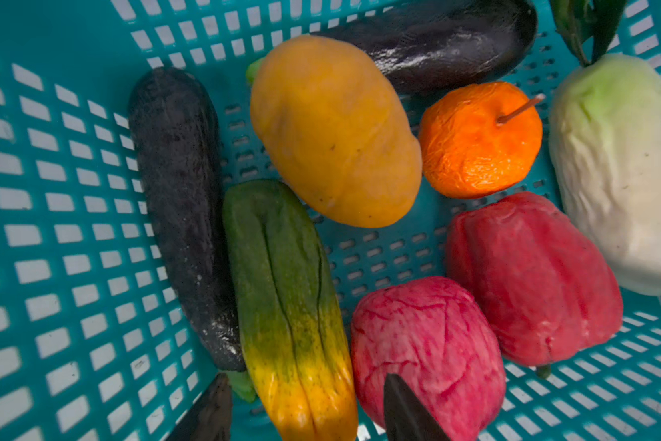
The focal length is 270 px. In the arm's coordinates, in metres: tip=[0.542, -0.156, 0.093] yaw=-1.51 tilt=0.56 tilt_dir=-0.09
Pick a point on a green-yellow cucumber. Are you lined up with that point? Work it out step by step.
Green-yellow cucumber: pixel (286, 299)
Going straight down, the gripper lands at: (304, 369)
Offset right in the picture ≈ -0.007 m
Offset up in the picture ≈ 0.027 m
Picture right, in the arm's axes = (cos(yaw), sin(yaw)) = (cos(-1.51), sin(-1.51)) = (0.061, -0.998)
Picture up, in the arm's axes = (-sin(yaw), cos(yaw)) = (0.998, 0.061)
Move = offset right × picture right + offset up × picture up = -0.007 × (0.061, -0.998) + 0.027 × (0.998, 0.061) = (0.027, 0.009) m
Target = tip + move = (0.542, -0.156) + (0.027, 0.009) = (0.569, -0.147) m
Distance to move = √(0.027² + 0.009²) = 0.028 m
Lined up (within 0.02 m)? 0.028 ≥ 0.02, so no
